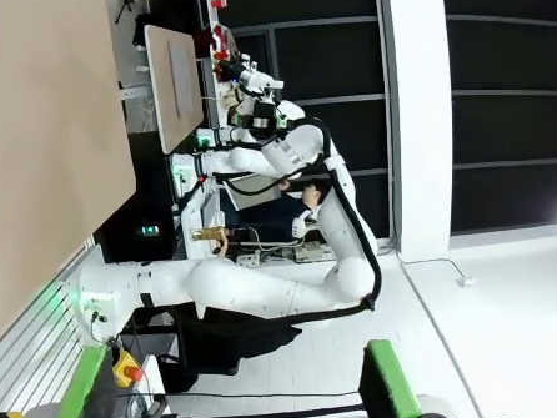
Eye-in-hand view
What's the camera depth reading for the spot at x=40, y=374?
2.6 feet.
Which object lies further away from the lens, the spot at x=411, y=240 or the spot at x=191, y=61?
The spot at x=411, y=240.
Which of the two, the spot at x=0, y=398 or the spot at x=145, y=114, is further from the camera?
The spot at x=145, y=114.
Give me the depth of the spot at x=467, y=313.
13.0 feet.
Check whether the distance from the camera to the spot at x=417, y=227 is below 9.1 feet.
No.
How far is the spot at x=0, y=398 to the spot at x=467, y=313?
13.4 feet.
